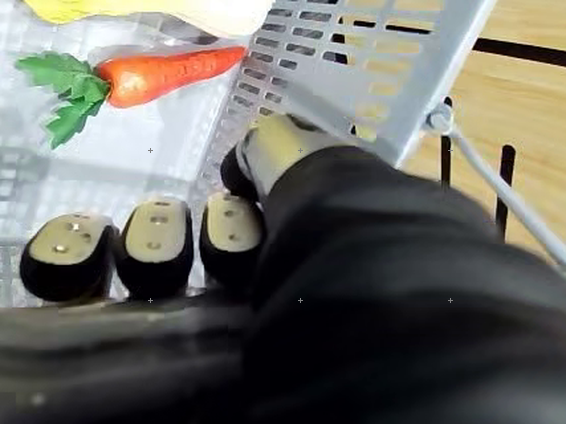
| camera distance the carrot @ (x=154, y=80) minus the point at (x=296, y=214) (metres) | 0.226 |
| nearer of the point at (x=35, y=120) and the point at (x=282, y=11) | point at (x=35, y=120) |
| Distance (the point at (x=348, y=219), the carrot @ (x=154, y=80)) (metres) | 0.276 |
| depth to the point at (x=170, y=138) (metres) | 0.354 |
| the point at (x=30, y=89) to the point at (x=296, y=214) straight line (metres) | 0.292 |
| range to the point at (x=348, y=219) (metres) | 0.065 |
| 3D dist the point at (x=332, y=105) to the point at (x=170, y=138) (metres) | 0.150 |
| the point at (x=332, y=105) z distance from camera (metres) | 0.301 |
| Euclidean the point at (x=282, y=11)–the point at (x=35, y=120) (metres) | 0.222 |
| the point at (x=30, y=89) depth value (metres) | 0.274 |
